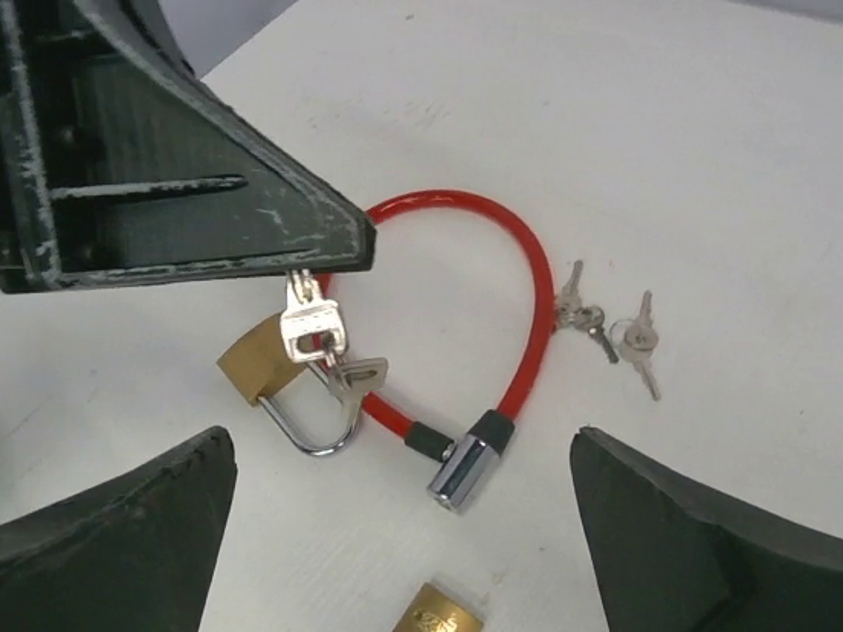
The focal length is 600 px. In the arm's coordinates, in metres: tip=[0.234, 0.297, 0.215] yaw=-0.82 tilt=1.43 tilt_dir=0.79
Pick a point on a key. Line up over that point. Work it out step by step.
Key: pixel (312, 327)
Where the gripper would land: (489, 591)
Offset right in the image ≈ -0.024 m
Offset up in the image ≈ 0.032 m
Image right, in the arm's axes = (cos(yaw), sin(yaw)) = (cos(-0.82), sin(-0.82)) = (0.682, -0.731)
Image up, in the arm's axes = (-sin(yaw), cos(yaw)) = (0.731, 0.682)
Move = offset right · image right + offset up · image up = -0.024 · (0.682, -0.731) + 0.032 · (0.731, 0.682) = (0.007, 0.039) m
Target = tip + move = (0.234, 0.297) + (0.007, 0.039) = (0.241, 0.336) m
Length of the move = √(0.007² + 0.039²) = 0.040 m
Already lined up (within 0.02 m)? 0.040 ≥ 0.02, so no
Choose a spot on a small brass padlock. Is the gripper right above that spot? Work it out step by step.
Small brass padlock: pixel (437, 629)
Where the gripper would land: (489, 591)
Offset right in the image ≈ -0.026 m
Offset up in the image ≈ -0.021 m
Image right, in the arm's axes = (cos(yaw), sin(yaw)) = (cos(-0.82), sin(-0.82)) = (0.682, -0.731)
Image up, in the arm's axes = (-sin(yaw), cos(yaw)) = (0.731, 0.682)
Move = offset right · image right + offset up · image up = -0.026 · (0.682, -0.731) + (-0.021) · (0.731, 0.682) = (-0.033, 0.005) m
Target = tip + move = (0.234, 0.297) + (-0.033, 0.005) = (0.201, 0.302) m
Length of the move = √((-0.033)² + 0.005²) = 0.033 m
Lined up (within 0.02 m)? 0.033 ≥ 0.02, so no
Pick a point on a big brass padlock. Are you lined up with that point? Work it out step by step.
Big brass padlock: pixel (252, 368)
Where the gripper would land: (489, 591)
Offset right in the image ≈ -0.147 m
Offset up in the image ≈ 0.144 m
Image right, in the arm's axes = (cos(yaw), sin(yaw)) = (cos(-0.82), sin(-0.82)) = (0.682, -0.731)
Image up, in the arm's axes = (-sin(yaw), cos(yaw)) = (0.731, 0.682)
Move = offset right · image right + offset up · image up = -0.147 · (0.682, -0.731) + 0.144 · (0.731, 0.682) = (0.005, 0.206) m
Target = tip + move = (0.234, 0.297) + (0.005, 0.206) = (0.239, 0.503) m
Length of the move = √(0.005² + 0.206²) = 0.206 m
Lined up (within 0.02 m)? 0.206 ≥ 0.02, so no
